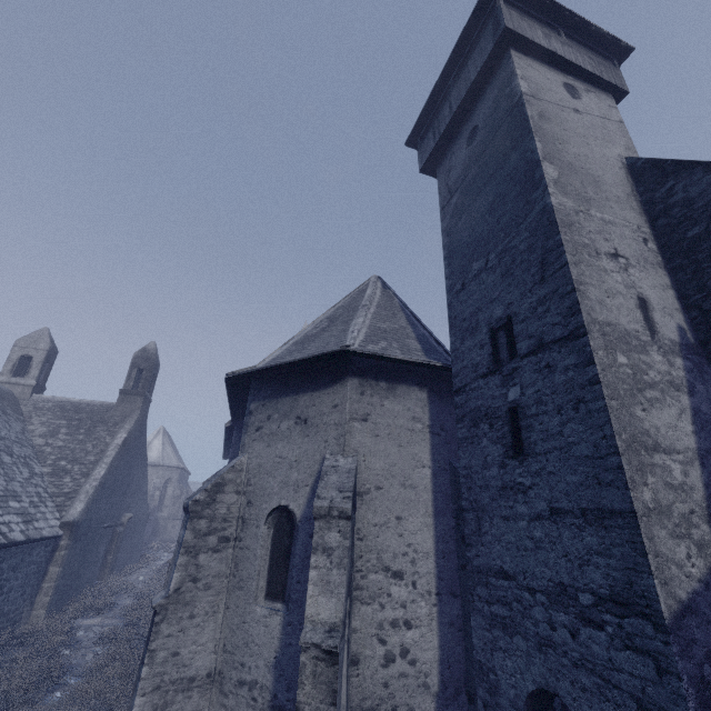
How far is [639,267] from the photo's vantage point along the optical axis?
6070 mm

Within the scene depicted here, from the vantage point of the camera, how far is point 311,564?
5.93m

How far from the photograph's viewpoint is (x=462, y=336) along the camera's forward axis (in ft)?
26.1

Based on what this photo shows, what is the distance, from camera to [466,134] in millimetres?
9352

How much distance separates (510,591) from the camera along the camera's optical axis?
18.1 ft

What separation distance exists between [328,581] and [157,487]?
128 ft

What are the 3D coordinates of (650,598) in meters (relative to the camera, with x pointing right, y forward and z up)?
(3.10, 3.74, -2.55)

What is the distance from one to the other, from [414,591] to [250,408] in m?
5.77

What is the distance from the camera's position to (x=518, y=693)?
5.09 m

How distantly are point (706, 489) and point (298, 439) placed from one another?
6917 mm

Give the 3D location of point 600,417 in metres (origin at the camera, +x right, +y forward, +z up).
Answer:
(3.16, 4.58, -0.79)

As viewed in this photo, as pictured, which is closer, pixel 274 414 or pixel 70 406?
pixel 274 414

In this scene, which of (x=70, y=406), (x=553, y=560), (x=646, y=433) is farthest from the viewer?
(x=70, y=406)

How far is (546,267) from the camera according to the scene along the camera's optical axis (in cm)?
590

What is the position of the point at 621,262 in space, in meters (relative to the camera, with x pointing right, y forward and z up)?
(4.45, 5.95, 1.55)

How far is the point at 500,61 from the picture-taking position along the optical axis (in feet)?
27.2

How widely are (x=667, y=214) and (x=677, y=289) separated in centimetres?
151

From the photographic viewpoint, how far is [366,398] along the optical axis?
319 inches

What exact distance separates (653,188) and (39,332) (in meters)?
28.1

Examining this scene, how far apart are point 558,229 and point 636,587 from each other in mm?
4961

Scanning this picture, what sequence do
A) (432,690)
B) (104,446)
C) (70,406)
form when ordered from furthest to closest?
(70,406)
(104,446)
(432,690)

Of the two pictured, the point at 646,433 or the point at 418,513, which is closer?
the point at 646,433

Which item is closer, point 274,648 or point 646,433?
point 646,433
